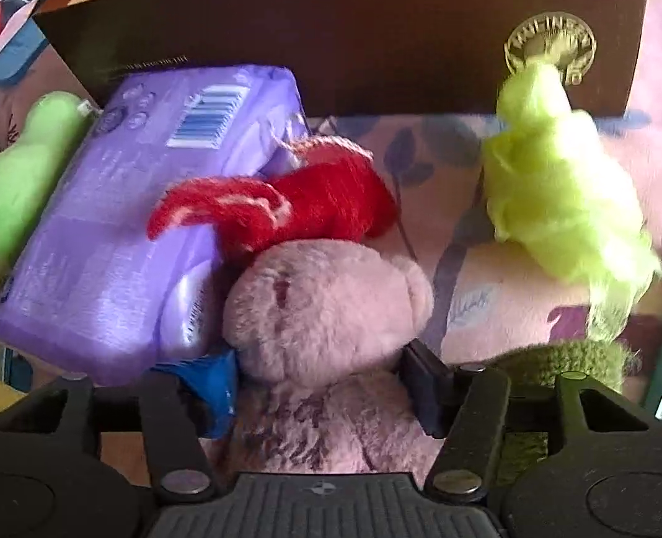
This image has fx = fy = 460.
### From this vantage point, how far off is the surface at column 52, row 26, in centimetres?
20.3 centimetres or so.

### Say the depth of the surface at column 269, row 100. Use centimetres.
Depth: 18.5 centimetres.

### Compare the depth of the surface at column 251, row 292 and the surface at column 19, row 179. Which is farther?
The surface at column 19, row 179 is further away.

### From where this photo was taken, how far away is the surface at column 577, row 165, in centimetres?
Somewhere near 14.5 centimetres.

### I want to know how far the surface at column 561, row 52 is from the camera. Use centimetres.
About 17.1 centimetres.

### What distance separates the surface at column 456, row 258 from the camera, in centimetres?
19.0 centimetres or so.

